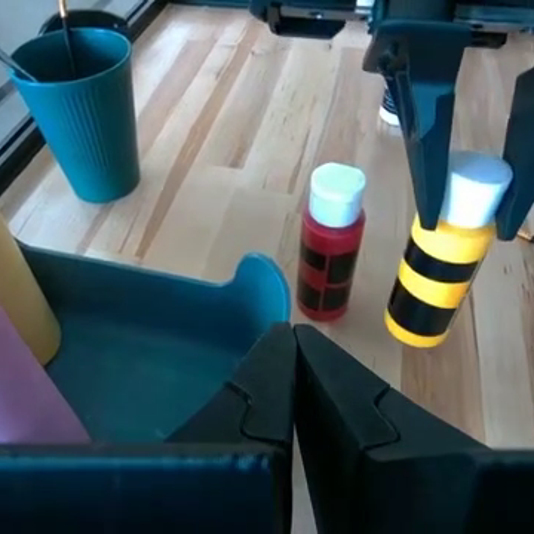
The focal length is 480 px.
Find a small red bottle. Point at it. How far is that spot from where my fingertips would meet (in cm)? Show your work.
Where the fingertips would meet: pixel (293, 354), depth: about 11.0 cm
Small red bottle: pixel (333, 217), depth: about 23.9 cm
Ahead = object depth - fingertip depth = 23.9 - 11.0 = 12.9 cm
Right of the fingertips: about 3.2 cm
Down from the fingertips: about -4.6 cm
Distance = sqrt(ahead^2 + right^2 + down^2) = sqrt(12.9^2 + 3.2^2 + (-4.6)^2) = 14.1 cm
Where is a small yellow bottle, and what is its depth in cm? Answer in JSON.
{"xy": [445, 251], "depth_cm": 20.2}
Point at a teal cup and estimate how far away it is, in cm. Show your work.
Location: (79, 101)
Edge pixels: (34, 119), (133, 112)
Apparent size = sqrt((133 - 34)^2 + (119 - 112)^2) = 99 px
Actual size: about 6.6 cm
Depth = focal length * actual size / apparent size = 480 * 6.6 / 99 = 32.0 cm
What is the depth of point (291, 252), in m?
0.340
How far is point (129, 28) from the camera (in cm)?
56.1
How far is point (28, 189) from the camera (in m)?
0.394
